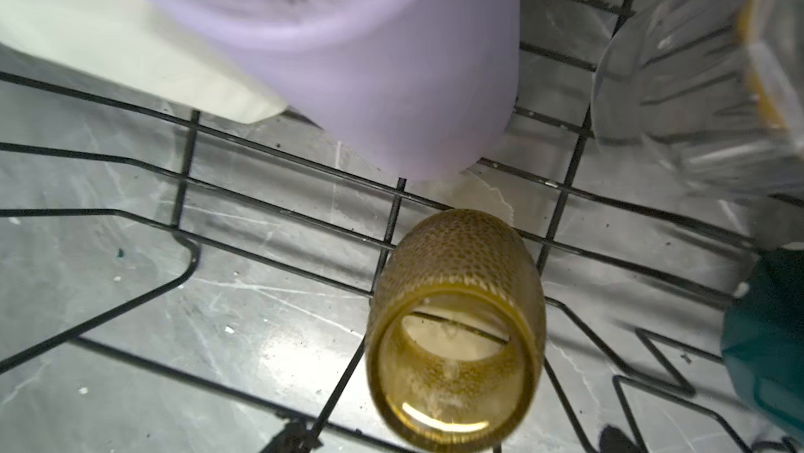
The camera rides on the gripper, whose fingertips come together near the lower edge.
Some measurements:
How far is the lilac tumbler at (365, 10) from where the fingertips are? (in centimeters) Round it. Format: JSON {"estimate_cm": 9}
